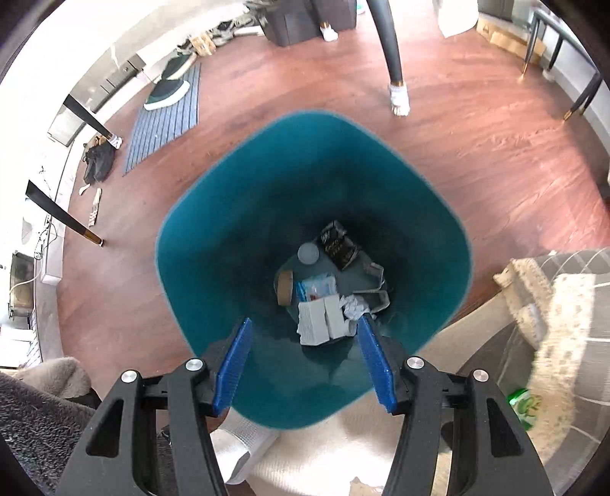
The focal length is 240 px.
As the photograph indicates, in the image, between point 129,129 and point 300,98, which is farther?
point 129,129

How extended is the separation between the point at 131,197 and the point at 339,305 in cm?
76.1

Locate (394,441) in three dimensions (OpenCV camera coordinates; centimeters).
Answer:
(17.9, 36.7, 33.2)

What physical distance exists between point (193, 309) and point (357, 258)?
12.05 inches

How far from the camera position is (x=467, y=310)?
366mm

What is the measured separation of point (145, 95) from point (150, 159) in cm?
66.1

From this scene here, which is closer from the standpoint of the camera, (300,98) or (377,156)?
(377,156)

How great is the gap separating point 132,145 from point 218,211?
0.91m

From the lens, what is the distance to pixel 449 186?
424 millimetres

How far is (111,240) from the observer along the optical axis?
2.024ft

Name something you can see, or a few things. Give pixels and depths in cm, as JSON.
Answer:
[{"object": "round cap", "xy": [308, 253], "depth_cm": 44.3}, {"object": "teal trash bin", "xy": [236, 237], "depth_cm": 29.5}, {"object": "smooth teal plastic bin", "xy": [236, 214], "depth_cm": 26.2}]

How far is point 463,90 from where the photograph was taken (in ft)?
1.53

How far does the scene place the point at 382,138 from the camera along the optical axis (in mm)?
481

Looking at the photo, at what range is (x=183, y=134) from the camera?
2.084ft

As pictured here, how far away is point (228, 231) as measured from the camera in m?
0.27

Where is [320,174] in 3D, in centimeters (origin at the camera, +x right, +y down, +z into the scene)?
(1.9, -10.2, 27.6)

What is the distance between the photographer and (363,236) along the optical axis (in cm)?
37.7

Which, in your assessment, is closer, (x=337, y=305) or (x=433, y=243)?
(x=433, y=243)
